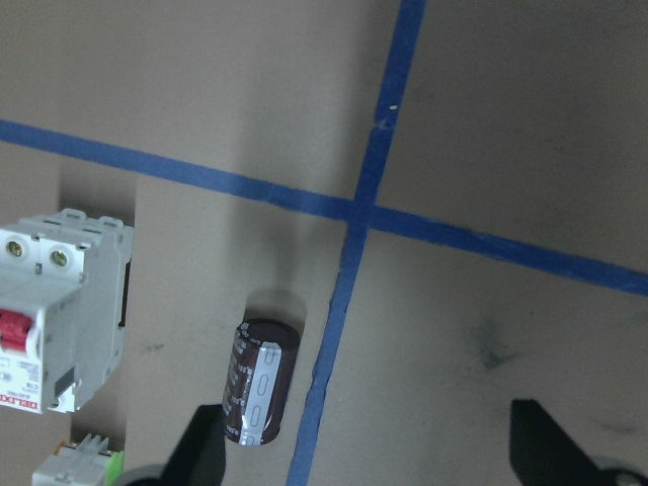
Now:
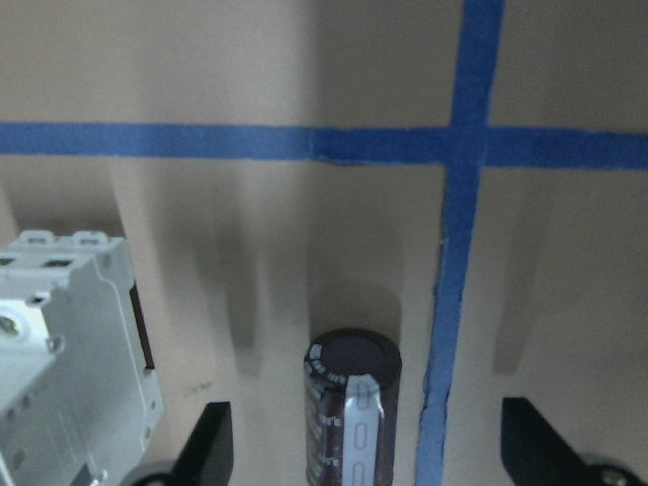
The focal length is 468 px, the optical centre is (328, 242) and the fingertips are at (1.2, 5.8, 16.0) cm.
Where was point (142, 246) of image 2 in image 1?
[142, 236]
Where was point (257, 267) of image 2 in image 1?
[216, 266]
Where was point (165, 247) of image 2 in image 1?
[157, 240]
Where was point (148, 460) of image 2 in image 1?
[99, 399]
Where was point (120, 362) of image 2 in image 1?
[108, 311]
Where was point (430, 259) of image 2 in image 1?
[330, 281]
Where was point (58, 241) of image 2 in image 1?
[87, 220]
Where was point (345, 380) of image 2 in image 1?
[260, 343]
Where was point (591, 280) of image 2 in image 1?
[426, 313]
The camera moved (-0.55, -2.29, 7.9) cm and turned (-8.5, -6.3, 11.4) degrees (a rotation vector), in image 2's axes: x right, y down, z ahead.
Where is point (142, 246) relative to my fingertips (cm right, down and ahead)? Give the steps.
Same point in image 1: (142, 236)
Lens distortion: small
Without the rotation = (142, 236) rotated by (8.5, 6.3, -11.4) degrees = (194, 199)
Disparity in x = 194 − 142 = 52 px
Pixels from centre = 194 − 328 = -134 px
Depth = (focal length × move right − pixels from centre × move ahead) / disparity = (468 × (-0.55) − (-134) × 7.9) / 52 = (-257.4 − (-1058.6)) / 52 = 801.2 / 52 = 15.4 cm
Right of the camera = (x − centre x) × depth / focal length = (142 − 328) × 15.4 / 468 = -6.1 cm
Down from the camera = (y − centre y) × depth / focal length = (246 − 242) × 15.4 / 468 = 0.1 cm
From the fingertips = (right, down, depth) − fingertips = (-6.1, 0.1, 15.4) − (1.2, 5.8, 16.0) = (-7.3, -5.7, -0.6) cm
Between the fingers? no
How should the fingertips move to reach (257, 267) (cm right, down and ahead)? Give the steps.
Same point in image 1: (216, 266)
Lens distortion: small
Without the rotation = (216, 266) rotated by (8.5, 6.3, -11.4) degrees = (269, 213)
Disparity in y = 213 − 267 = -54 px
Pixels from centre = 213 − 242 = -29 px
Depth = (focal length × move down − pixels from centre × move ahead) / disparity = (468 × (-2.29) − (-29) × 7.9) / (-54) = (-1071.72 − (-229.1)) / (-54) = -842.62 / (-54) = 15.6 cm
Right of the camera = (x − centre x) × depth / focal length = (257 − 328) × 15.6 / 468 = -2.4 cm
Down from the camera = (y − centre y) × depth / focal length = (267 − 242) × 15.6 / 468 = 0.8 cm
From the fingertips = (right, down, depth) − fingertips = (-2.4, 0.8, 15.6) − (1.2, 5.8, 16.0) = (-3.6, -5.0, -0.4) cm
Between the fingers? no
